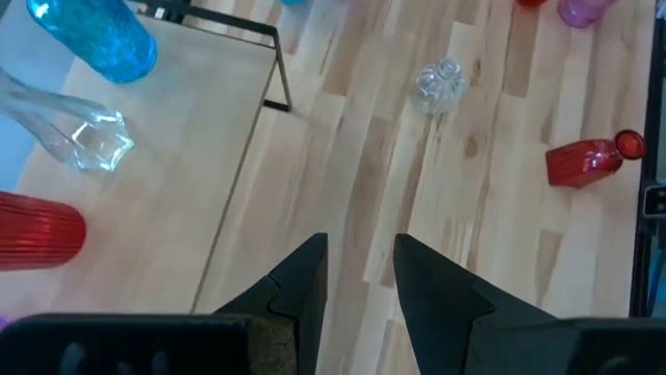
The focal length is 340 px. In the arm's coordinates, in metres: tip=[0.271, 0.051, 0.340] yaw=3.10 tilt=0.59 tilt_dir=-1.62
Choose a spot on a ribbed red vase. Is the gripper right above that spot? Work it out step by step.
Ribbed red vase: at (43, 224)
Where the gripper would land: (342, 269)
Offset right in the image ~ -0.240 m
Offset up in the image ~ 0.030 m
Image right, in the arm's axes = (cos(yaw), sin(yaw)) = (cos(3.10), sin(3.10)) = (-0.999, 0.042)
Image up, in the arm's axes = (-sin(yaw), cos(yaw)) = (-0.042, -0.999)
Move = offset right * image right + offset up * image up = -0.240 * (-0.999, 0.042) + 0.030 * (-0.042, -0.999) = (0.238, -0.040) m
Goal = tip + move = (0.271, 0.051) + (0.238, -0.040) = (0.509, 0.011) m
Distance to move = sqrt(0.238**2 + (-0.040)**2) = 0.241 m
Lined up (within 0.02 m)? 0.241 >= 0.02, so no
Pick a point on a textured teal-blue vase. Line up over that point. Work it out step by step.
Textured teal-blue vase: at (96, 26)
Where the gripper would land: (342, 269)
Offset right in the image ~ -0.203 m
Offset up in the image ~ 0.186 m
Image right, in the arm's axes = (cos(yaw), sin(yaw)) = (cos(3.10), sin(3.10)) = (-0.999, 0.042)
Image up, in the arm's axes = (-sin(yaw), cos(yaw)) = (-0.042, -0.999)
Move = offset right * image right + offset up * image up = -0.203 * (-0.999, 0.042) + 0.186 * (-0.042, -0.999) = (0.195, -0.194) m
Goal = tip + move = (0.271, 0.051) + (0.195, -0.194) = (0.466, -0.143) m
Distance to move = sqrt(0.195**2 + (-0.194)**2) = 0.275 m
Lined up before the move (within 0.02 m)? 0.275 >= 0.02, so no
